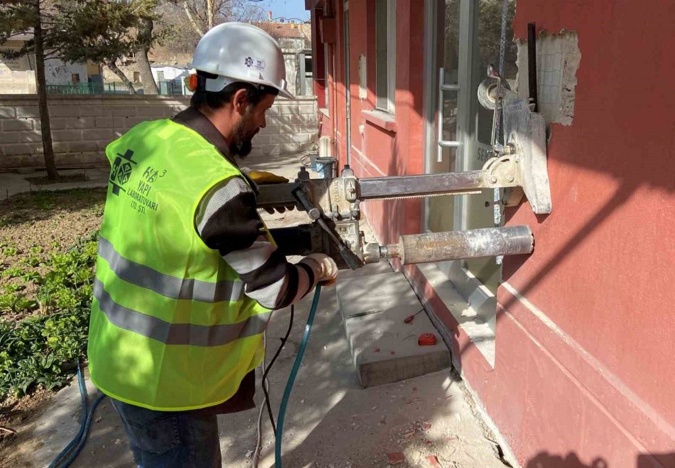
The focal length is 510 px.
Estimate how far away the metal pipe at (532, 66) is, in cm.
194.6
